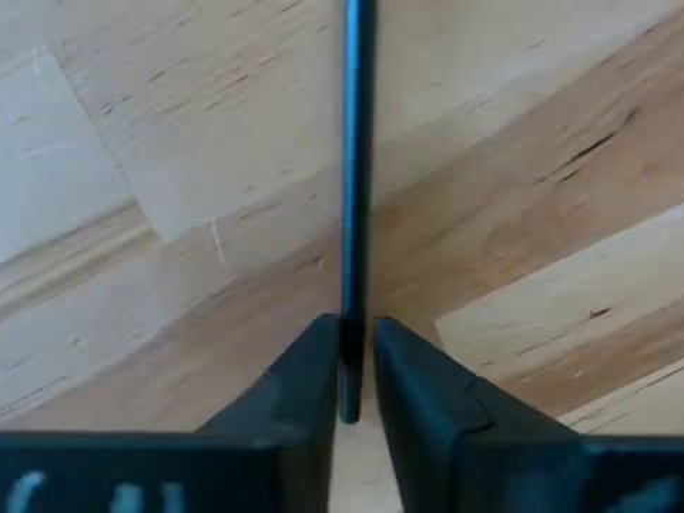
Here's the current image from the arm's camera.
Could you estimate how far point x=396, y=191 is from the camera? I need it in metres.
around 0.099 metres
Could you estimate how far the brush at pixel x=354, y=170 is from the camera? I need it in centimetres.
around 9.4 centimetres
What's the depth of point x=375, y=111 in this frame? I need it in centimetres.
around 9.4 centimetres
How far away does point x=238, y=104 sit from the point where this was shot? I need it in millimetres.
around 88 millimetres
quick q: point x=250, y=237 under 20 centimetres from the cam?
yes
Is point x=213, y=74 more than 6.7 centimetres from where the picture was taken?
yes
